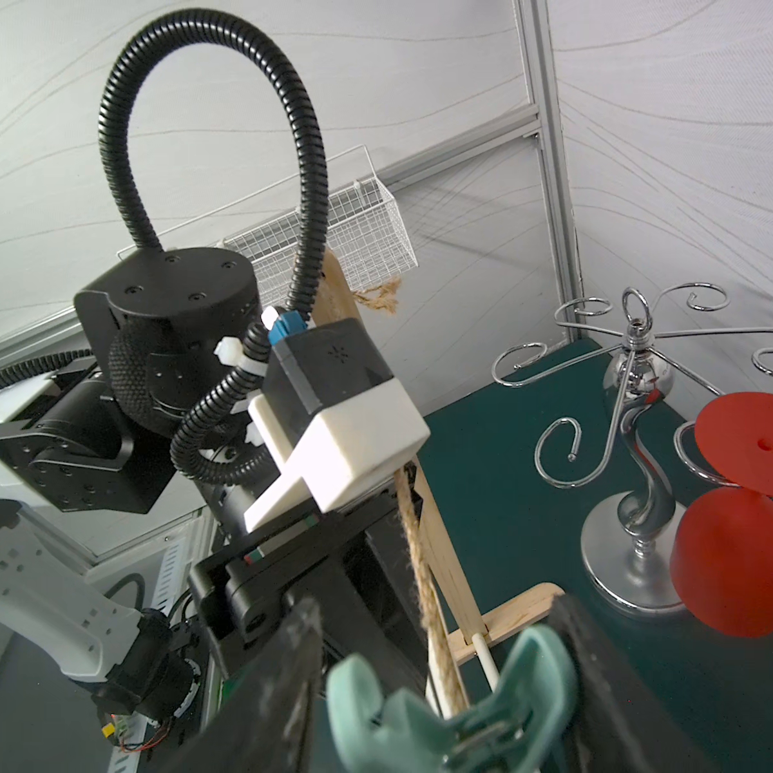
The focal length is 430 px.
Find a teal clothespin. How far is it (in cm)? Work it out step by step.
Position in the image: (507, 731)
Opposite edges: (331, 731), (577, 691)
Size in pixels = sqrt((577 - 331)**2 + (731 - 691)**2) = 249 px
Physical size ~ 4.0 cm
Distance = focal length * physical size / size in pixels = 430 * 4.0 / 249 = 6.9 cm
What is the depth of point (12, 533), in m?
0.390
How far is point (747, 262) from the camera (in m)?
0.430
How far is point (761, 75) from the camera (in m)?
0.344
